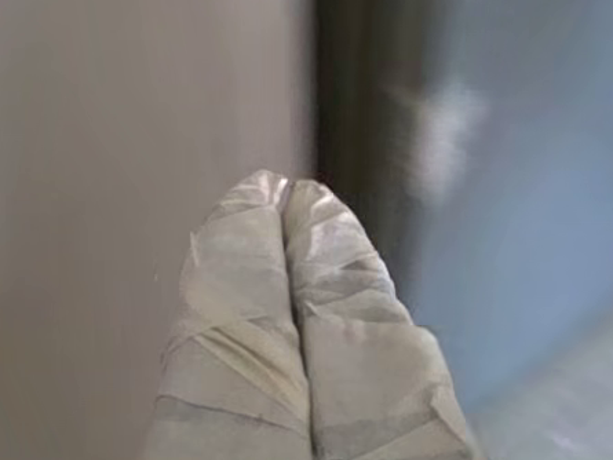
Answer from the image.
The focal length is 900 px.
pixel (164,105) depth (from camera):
20.9 inches.
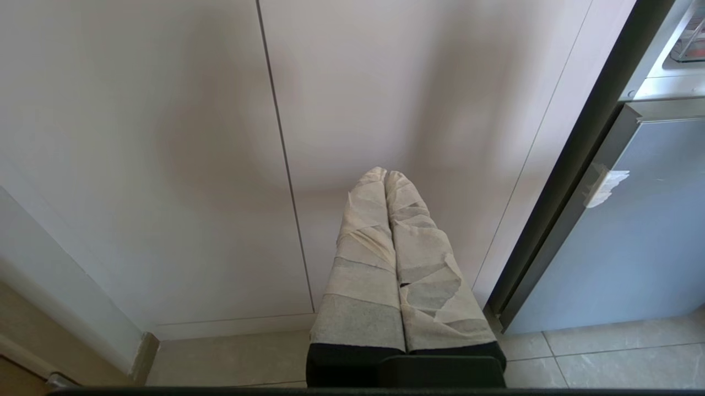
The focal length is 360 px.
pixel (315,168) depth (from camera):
26.0 inches.
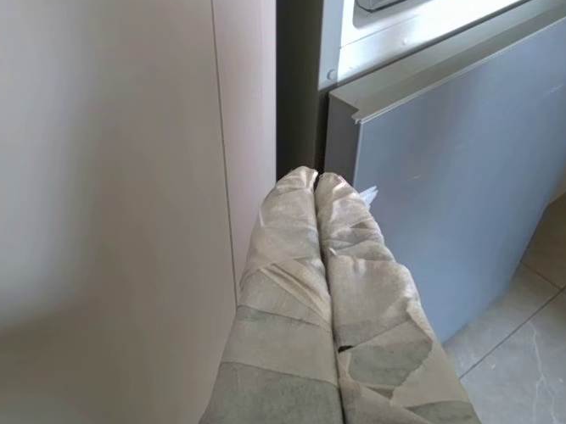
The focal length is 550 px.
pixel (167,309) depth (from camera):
25.0 inches.
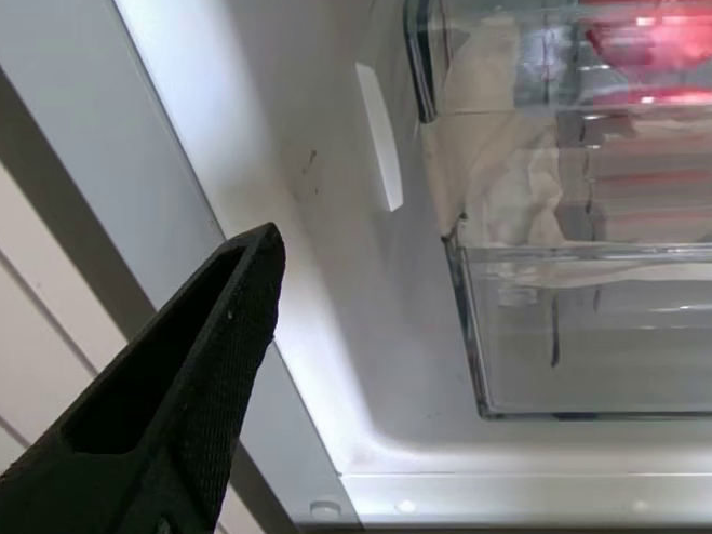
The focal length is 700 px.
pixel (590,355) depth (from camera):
9.2 inches.
